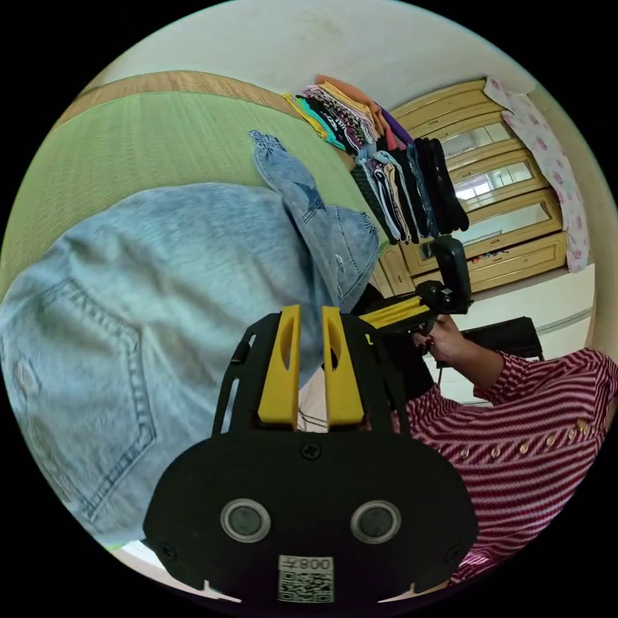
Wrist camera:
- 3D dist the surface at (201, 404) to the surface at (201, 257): 16.7 cm
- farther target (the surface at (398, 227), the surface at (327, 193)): the surface at (398, 227)
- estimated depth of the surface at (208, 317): 18.3 cm
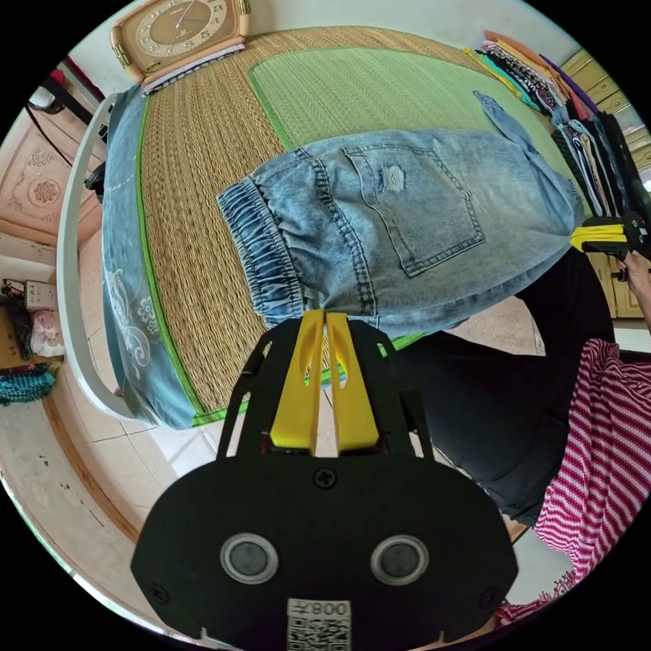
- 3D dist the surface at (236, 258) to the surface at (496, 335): 115.3 cm
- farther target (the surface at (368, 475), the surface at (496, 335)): the surface at (496, 335)
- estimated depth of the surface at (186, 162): 22.2 cm
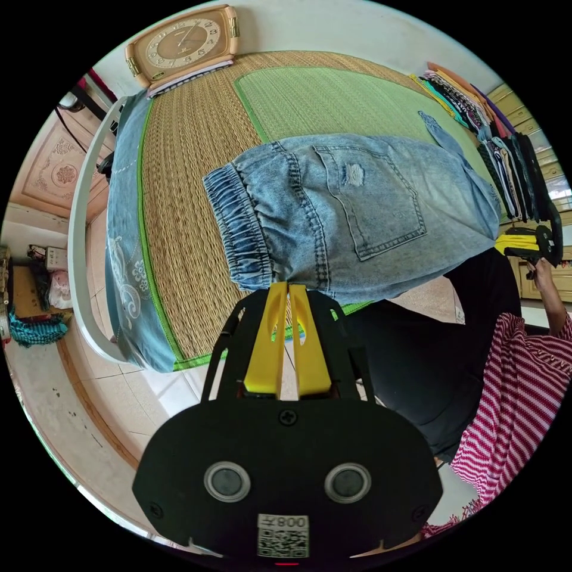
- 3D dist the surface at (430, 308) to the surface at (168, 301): 125.2 cm
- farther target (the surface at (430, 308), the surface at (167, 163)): the surface at (430, 308)
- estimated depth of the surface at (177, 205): 21.3 cm
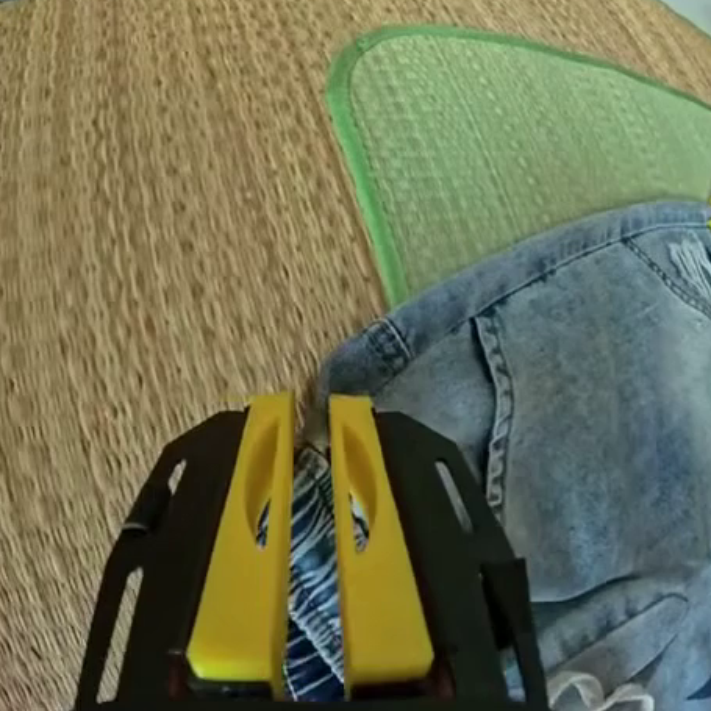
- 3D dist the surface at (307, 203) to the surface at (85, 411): 13.8 cm
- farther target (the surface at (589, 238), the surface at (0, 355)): the surface at (589, 238)
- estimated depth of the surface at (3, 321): 15.3 cm
